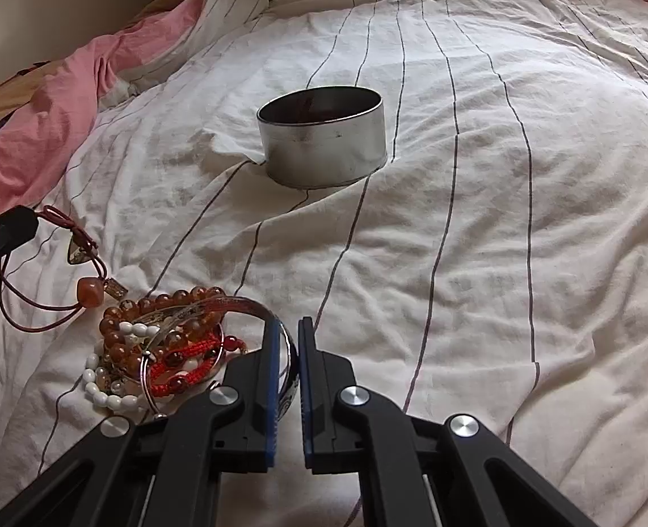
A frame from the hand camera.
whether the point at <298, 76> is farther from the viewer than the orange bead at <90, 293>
yes
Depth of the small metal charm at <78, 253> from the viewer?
It's roughly 16 centimetres from the lens.
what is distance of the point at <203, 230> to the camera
About 22 centimetres from the camera.
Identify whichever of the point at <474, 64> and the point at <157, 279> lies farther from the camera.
It would be the point at <474, 64>.
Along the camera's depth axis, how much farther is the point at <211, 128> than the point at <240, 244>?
My estimate is 9 centimetres.
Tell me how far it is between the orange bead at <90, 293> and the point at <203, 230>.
They're about 9 centimetres apart.
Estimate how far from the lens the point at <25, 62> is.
51 centimetres or so.
